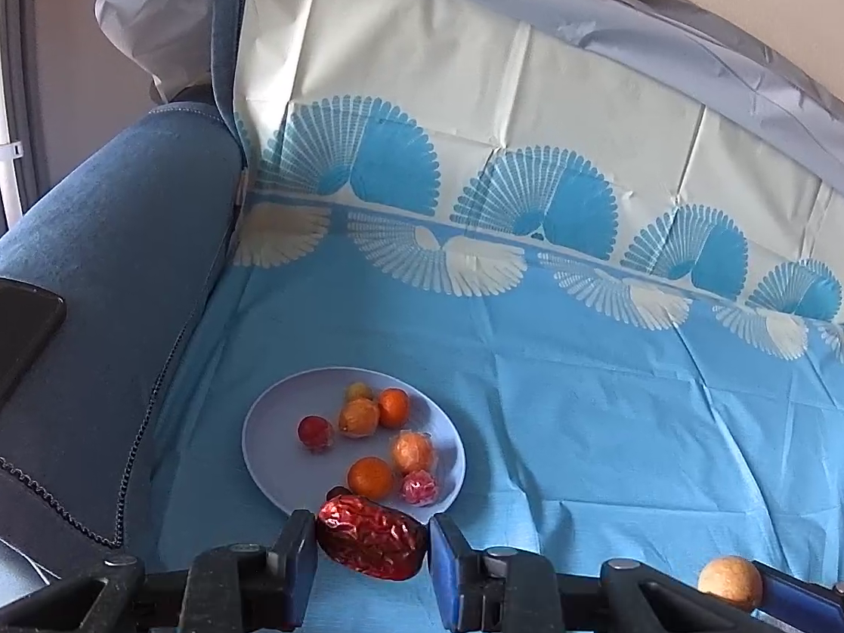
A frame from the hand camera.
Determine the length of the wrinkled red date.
Around 1.1 inches long.
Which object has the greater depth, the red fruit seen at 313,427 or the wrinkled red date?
The red fruit is the more distant one.
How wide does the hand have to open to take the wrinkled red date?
The wrinkled red date: about 0.7 inches.
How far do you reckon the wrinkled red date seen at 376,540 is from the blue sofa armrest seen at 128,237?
Approximately 16.8 inches.
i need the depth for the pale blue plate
Around 18.2 inches.
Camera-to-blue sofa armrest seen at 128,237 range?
That's 18.0 inches.
